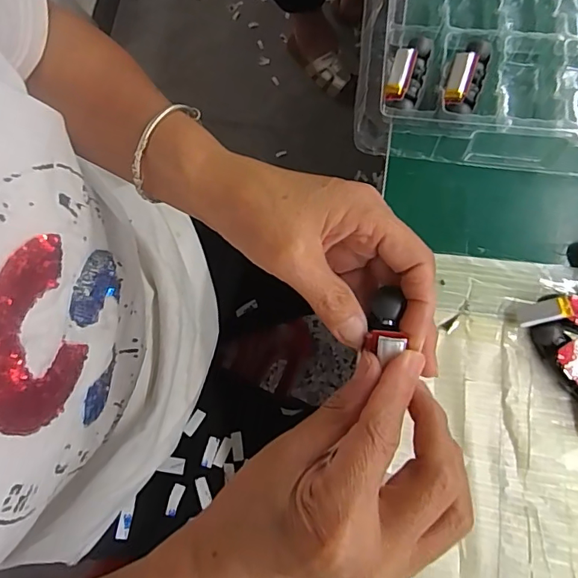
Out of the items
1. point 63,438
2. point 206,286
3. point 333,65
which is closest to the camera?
point 63,438

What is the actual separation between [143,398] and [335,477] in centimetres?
23.3

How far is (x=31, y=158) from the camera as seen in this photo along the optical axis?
0.752 feet

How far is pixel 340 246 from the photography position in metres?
0.258

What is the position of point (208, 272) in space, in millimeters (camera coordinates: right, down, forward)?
(-81, -18, 484)

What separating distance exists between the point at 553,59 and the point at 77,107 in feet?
1.162

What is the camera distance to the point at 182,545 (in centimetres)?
24.4

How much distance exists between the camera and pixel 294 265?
0.728 ft

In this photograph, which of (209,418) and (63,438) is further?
(209,418)

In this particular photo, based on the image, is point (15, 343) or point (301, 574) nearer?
point (301, 574)

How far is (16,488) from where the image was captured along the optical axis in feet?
0.762

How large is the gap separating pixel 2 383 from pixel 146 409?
18.1 cm

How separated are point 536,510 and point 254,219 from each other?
0.264 metres

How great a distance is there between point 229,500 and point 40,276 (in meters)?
0.140

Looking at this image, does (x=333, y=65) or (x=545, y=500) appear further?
(x=333, y=65)

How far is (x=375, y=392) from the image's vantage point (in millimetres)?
223

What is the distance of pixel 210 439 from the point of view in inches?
18.95

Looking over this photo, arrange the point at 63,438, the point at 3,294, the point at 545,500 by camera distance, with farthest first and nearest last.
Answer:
the point at 545,500
the point at 63,438
the point at 3,294

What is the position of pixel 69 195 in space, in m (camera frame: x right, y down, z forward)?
(-0.119, -0.052, 0.260)

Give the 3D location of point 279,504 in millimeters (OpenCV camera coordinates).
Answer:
(-4, 90, 210)

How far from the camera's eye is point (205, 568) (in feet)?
0.755

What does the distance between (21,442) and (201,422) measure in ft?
0.889

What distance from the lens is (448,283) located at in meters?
0.347
